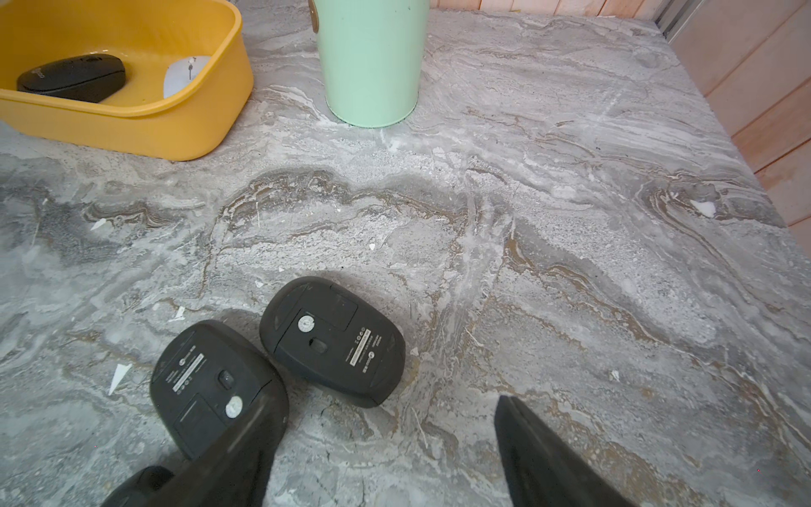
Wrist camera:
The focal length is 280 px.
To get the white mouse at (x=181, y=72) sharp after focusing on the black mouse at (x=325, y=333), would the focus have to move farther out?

yes

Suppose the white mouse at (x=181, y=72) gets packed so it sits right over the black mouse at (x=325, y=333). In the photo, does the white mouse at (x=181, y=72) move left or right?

right

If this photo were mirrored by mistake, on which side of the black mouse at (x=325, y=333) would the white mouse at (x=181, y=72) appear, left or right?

right

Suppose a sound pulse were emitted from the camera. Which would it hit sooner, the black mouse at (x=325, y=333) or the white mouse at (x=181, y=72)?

the black mouse

